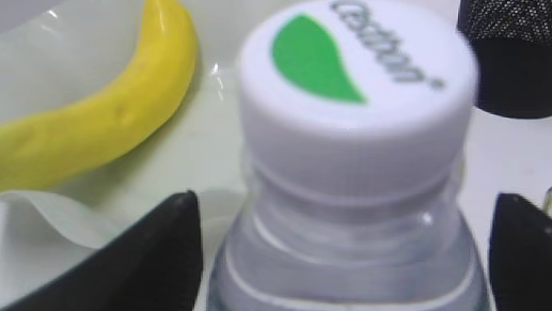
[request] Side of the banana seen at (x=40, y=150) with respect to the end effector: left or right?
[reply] left
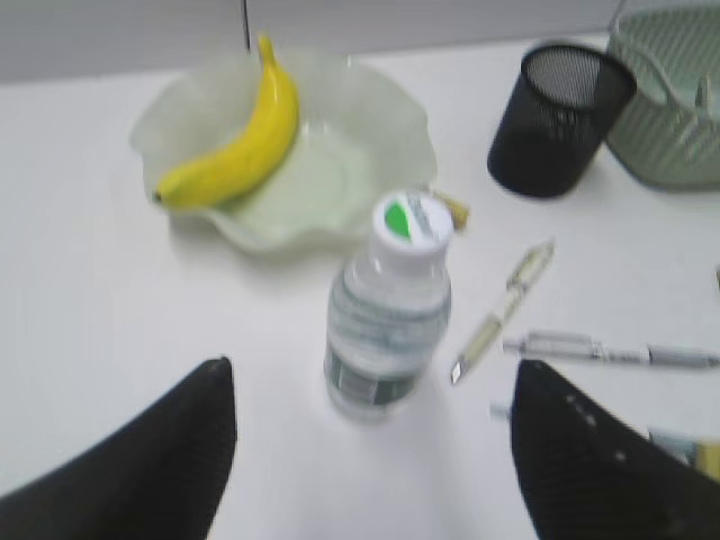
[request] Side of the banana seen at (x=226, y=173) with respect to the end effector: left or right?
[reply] left
